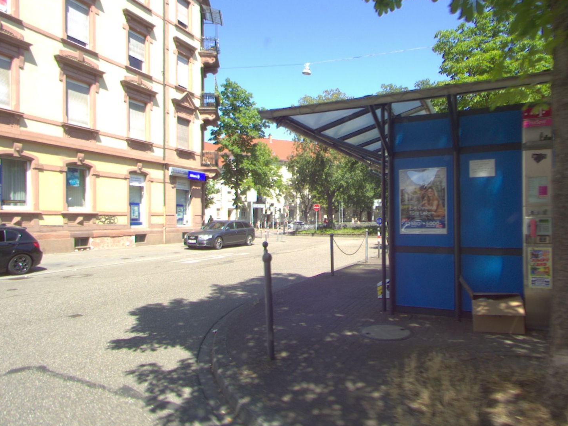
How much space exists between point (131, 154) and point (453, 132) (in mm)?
18893

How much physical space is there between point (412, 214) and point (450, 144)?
1019mm

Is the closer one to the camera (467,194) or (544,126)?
(544,126)

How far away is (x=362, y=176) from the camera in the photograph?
34338mm

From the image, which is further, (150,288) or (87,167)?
(87,167)

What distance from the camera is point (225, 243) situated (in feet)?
66.8

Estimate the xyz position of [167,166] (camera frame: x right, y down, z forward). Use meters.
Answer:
(-6.75, -2.58, 22.95)

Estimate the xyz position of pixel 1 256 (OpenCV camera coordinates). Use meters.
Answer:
(-7.81, 1.16, 11.10)

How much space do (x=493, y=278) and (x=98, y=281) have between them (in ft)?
28.1

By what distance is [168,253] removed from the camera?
17620 mm

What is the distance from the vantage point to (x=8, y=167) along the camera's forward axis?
53.5ft

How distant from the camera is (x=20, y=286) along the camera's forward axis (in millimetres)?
9179

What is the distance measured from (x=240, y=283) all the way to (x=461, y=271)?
214 inches

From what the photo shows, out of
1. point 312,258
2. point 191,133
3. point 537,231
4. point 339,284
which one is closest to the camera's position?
point 537,231

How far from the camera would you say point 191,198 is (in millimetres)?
24904

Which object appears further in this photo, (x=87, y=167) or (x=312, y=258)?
(x=87, y=167)

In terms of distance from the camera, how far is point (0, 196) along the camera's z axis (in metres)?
15.5

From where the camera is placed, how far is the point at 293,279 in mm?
9827

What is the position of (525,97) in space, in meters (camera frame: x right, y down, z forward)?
(1.92, -0.88, 3.01)

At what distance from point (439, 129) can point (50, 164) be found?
17.1 meters

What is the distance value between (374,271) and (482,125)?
5.91 meters

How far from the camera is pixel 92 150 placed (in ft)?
61.4

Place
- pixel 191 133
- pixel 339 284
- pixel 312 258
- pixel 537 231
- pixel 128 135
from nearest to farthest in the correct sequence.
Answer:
pixel 537 231 < pixel 339 284 < pixel 312 258 < pixel 128 135 < pixel 191 133
